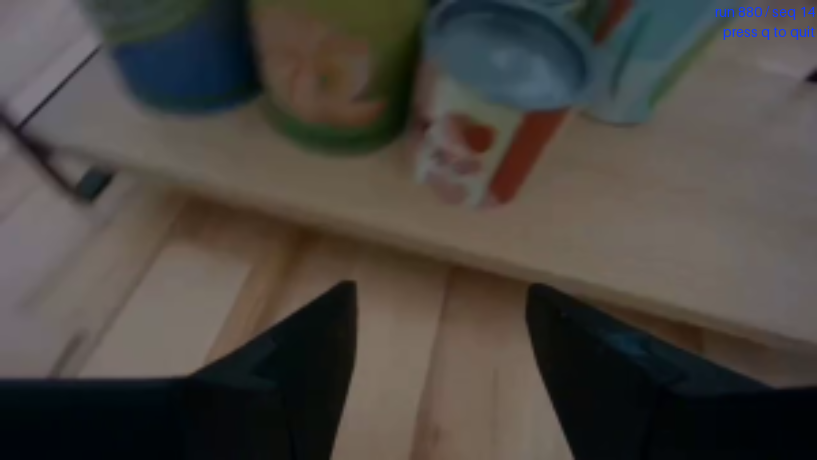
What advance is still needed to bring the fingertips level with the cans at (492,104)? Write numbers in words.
Five centimetres.

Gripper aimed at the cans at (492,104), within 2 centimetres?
Nope.

